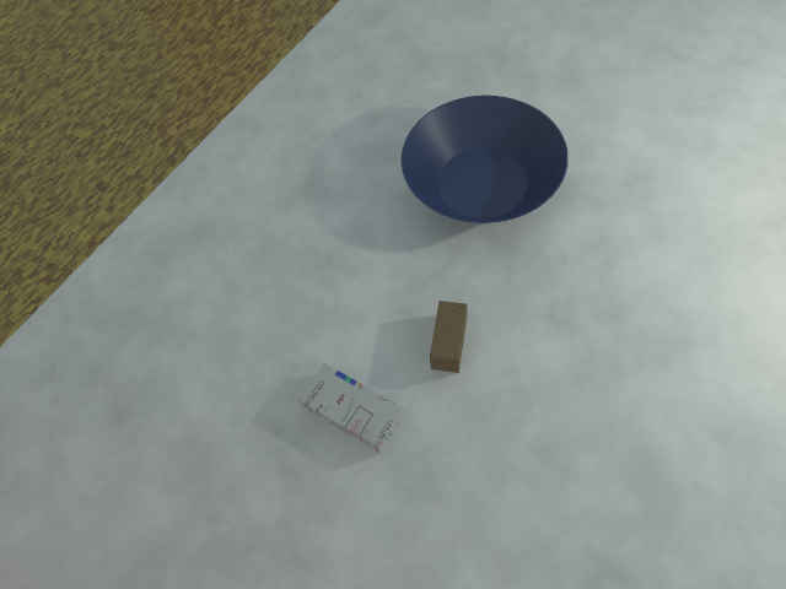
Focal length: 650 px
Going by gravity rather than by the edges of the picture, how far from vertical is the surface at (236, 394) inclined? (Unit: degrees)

around 90°

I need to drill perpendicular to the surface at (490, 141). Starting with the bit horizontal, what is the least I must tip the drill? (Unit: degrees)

around 40°

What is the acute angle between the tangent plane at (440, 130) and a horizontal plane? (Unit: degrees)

around 51°

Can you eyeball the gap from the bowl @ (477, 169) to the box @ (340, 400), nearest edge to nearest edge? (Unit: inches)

around 8.0 in

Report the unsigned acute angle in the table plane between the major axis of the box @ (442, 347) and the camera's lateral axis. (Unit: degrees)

around 80°

